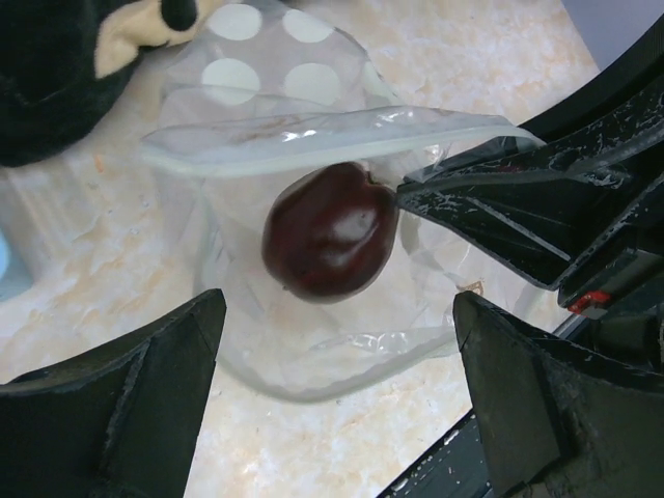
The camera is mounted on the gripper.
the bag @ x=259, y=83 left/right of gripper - left
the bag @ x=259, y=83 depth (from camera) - 210 mm
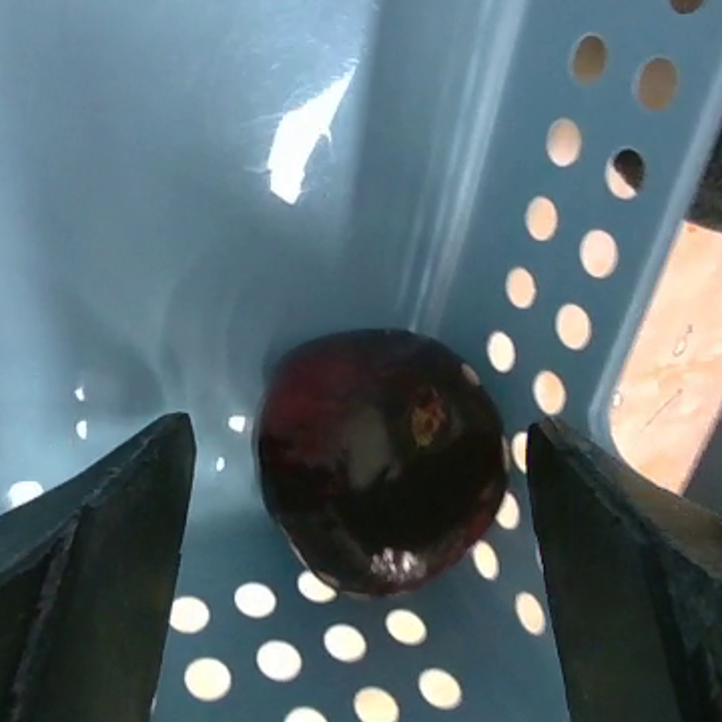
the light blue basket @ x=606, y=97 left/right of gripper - right
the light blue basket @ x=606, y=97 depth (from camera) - 130 mm
